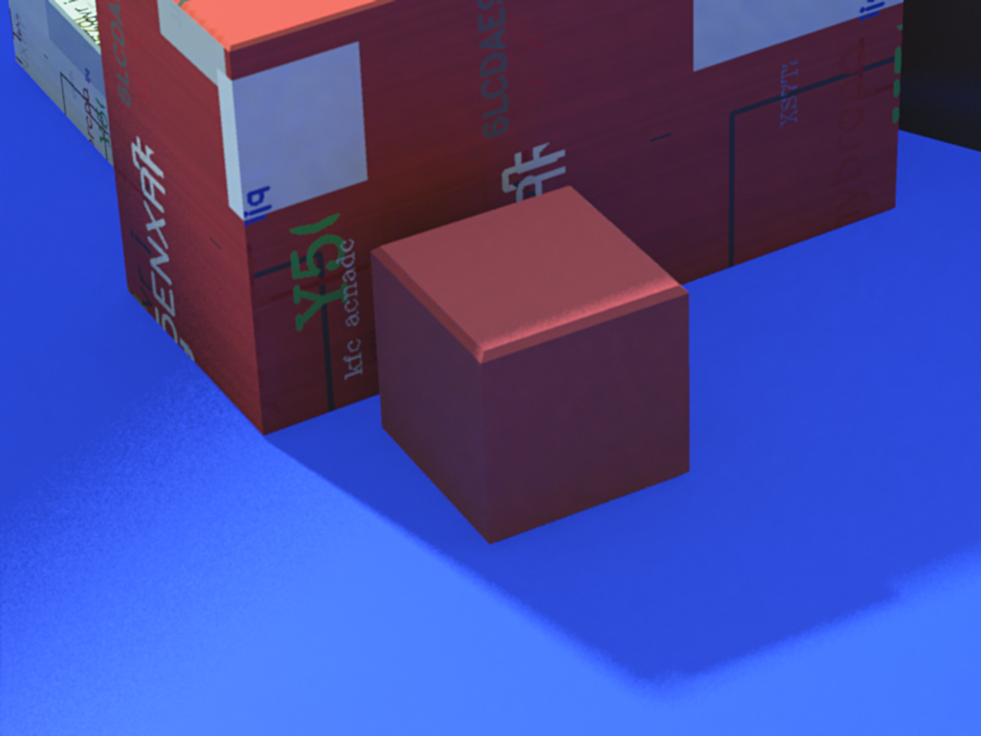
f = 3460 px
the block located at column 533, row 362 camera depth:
65.6 cm.
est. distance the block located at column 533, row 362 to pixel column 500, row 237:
3.7 cm.
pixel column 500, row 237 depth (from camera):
68.3 cm.
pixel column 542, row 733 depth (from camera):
62.9 cm.
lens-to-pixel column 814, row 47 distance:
73.5 cm.
